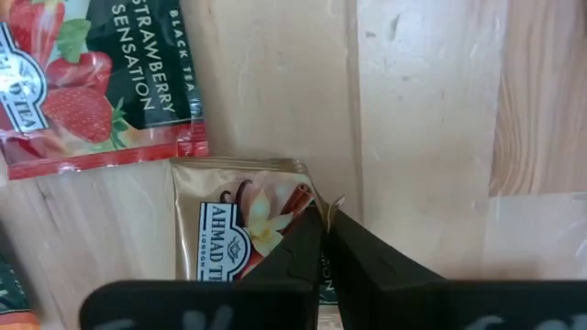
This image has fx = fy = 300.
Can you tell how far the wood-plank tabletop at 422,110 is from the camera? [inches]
approx. 3.2 inches
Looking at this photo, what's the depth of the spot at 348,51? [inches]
approx. 3.0 inches
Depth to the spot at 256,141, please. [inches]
approx. 3.3 inches
